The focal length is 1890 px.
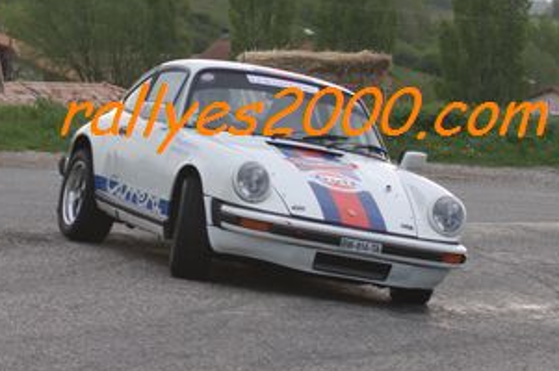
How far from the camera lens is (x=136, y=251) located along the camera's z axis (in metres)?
13.4

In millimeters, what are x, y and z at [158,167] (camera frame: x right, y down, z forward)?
(-796, -117, 12493)

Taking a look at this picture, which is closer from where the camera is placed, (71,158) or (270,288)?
(270,288)

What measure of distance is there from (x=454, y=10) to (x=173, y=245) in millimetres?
65324

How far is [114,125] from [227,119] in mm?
1165

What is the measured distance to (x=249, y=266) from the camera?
12.4m

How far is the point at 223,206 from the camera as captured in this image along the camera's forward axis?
11575 mm

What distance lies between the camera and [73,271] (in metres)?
11.9

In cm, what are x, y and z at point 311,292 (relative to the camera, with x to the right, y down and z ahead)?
(20, 68, 1212)

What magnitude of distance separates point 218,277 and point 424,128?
13.6 m

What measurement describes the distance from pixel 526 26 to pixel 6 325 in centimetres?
6672

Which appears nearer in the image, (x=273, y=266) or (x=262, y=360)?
(x=262, y=360)

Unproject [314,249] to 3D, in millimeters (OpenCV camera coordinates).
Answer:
(213, 386, 11422)

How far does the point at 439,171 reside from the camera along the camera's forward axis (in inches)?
884

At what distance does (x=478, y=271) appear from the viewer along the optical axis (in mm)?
13552

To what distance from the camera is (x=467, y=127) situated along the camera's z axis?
25446mm

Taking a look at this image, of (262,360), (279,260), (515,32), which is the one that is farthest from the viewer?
(515,32)

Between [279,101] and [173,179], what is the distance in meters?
1.27

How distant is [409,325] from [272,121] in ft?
8.06

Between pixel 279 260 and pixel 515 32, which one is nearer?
pixel 279 260

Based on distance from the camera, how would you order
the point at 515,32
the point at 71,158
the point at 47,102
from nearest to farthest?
the point at 71,158 → the point at 47,102 → the point at 515,32

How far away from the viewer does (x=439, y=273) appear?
11717 millimetres

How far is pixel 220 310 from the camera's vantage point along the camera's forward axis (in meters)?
10.6
